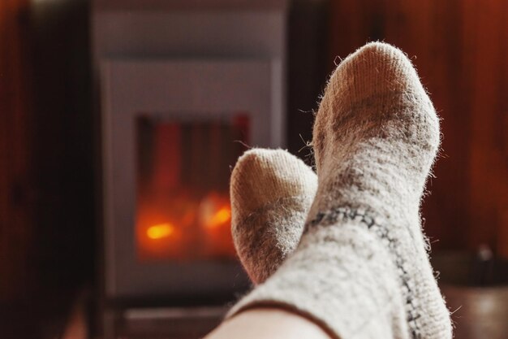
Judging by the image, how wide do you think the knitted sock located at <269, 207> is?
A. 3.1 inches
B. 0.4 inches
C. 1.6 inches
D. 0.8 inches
A
